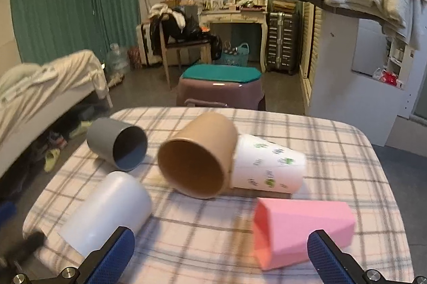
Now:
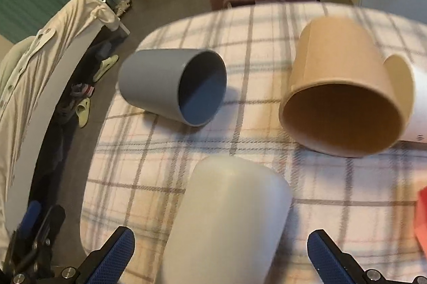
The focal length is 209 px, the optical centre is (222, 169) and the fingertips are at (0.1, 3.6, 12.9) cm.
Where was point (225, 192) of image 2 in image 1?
[111, 191]
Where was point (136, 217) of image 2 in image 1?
[67, 214]
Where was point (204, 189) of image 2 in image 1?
[100, 188]
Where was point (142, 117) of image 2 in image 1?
[93, 161]
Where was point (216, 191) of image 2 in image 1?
[107, 190]
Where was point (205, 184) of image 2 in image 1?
[103, 186]
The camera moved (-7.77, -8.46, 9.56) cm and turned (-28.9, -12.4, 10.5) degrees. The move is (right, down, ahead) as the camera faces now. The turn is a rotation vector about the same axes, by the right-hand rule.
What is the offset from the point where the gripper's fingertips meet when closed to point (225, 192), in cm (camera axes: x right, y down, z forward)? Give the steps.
Match in image 1: (111, 191)
Lens distortion: large, but it mostly cancels out here
Without the rotation = (111, 191) rotated by (28.9, 12.4, -10.5) degrees = (156, 100)
Shift in y = 100 − 192 = -92 px
Pixels from centre = 100 − 169 = -69 px
Depth = (focal length × move down − pixels from centre × move ahead) ÷ shift = (209 × (-8.46) − (-69) × 9.56) ÷ (-92) = (-1768.14 − (-659.64)) ÷ (-92) = -1108.5 ÷ (-92) = 12.0 cm
Right of the camera = (x − centre x) × depth ÷ focal length = (225 − 222) × 12.0 ÷ 209 = 0.2 cm
Down from the camera = (y − centre y) × depth ÷ focal length = (192 − 169) × 12.0 ÷ 209 = 1.3 cm
From the fingertips = (right, down, depth) − fingertips = (0.2, 1.3, 12.0) − (0.1, 3.6, 12.9) = (0.1, -2.3, -0.9) cm
Between the fingers? no
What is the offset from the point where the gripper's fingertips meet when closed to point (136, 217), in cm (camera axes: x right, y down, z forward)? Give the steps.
Match in image 1: (67, 214)
Lens distortion: too large to triangulate
Depth by eye ≈ 20.2 cm
Right of the camera ≈ -9.0 cm
Down from the camera ≈ 5.1 cm
From the fingertips = (right, down, depth) − fingertips = (-9.0, 5.1, 20.2) − (0.1, 3.6, 12.9) = (-9.1, 1.5, 7.3) cm
Between the fingers? no
